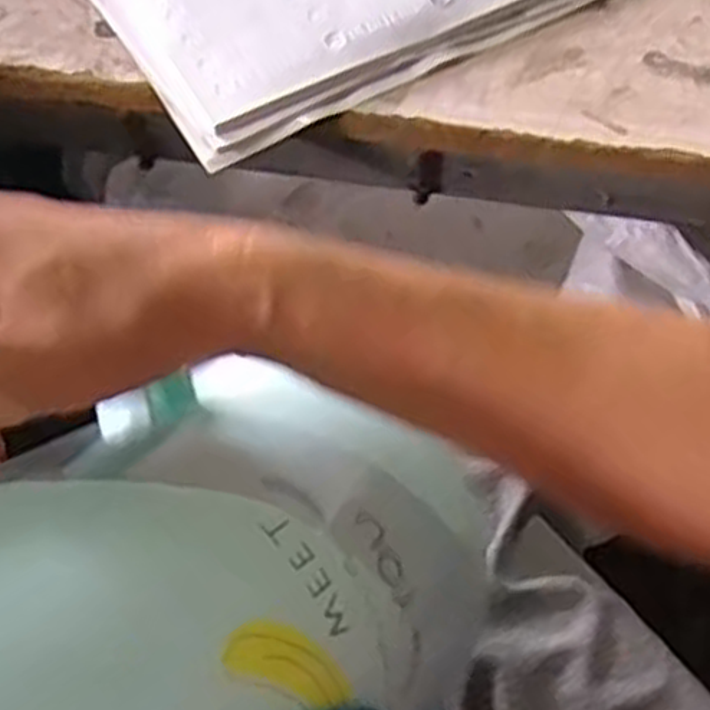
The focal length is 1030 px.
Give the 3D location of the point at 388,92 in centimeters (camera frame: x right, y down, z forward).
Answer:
(1.7, -12.6, 50.7)

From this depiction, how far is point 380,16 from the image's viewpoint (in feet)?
1.700

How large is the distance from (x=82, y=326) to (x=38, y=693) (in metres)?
0.091

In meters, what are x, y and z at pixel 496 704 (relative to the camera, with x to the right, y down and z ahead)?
(0.062, 0.152, 0.434)

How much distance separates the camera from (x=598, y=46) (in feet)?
1.719

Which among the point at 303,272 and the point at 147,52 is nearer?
the point at 303,272

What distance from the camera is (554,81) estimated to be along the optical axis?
0.511 metres

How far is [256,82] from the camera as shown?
0.494 metres

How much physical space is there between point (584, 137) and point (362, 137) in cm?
10.5

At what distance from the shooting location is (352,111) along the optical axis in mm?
502

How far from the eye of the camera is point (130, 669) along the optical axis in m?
0.220

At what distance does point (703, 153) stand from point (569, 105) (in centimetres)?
6.7

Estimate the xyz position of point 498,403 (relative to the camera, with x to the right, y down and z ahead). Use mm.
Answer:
(39, 13, 278)

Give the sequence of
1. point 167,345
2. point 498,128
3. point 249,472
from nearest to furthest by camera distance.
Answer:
point 167,345 → point 249,472 → point 498,128

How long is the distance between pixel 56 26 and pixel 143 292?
1.087ft

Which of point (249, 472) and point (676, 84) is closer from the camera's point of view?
point (249, 472)

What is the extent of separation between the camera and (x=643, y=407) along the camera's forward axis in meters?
0.274

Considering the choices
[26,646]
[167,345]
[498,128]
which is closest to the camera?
[26,646]

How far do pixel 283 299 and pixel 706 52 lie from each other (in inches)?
13.68

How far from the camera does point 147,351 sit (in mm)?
264

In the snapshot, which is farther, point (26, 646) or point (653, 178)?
point (653, 178)

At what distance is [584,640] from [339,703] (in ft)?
0.664

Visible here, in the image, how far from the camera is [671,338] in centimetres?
27.4
